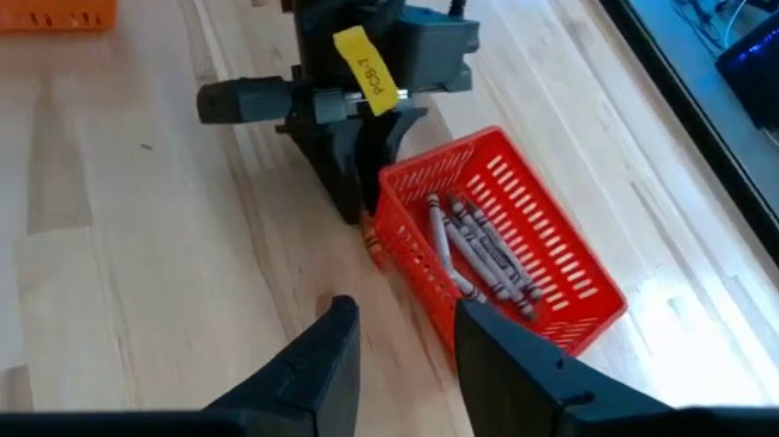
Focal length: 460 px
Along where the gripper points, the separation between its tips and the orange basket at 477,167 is 24.8 centimetres.
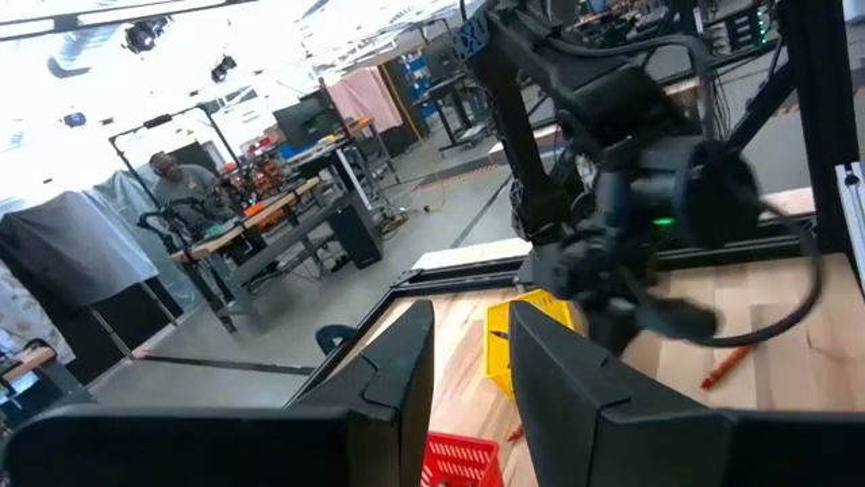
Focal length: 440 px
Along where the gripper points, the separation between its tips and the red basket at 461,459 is 25.4 centimetres.
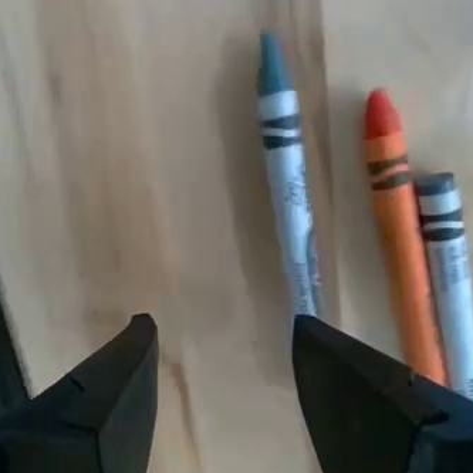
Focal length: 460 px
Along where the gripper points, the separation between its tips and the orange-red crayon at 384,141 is 0.6 centimetres.
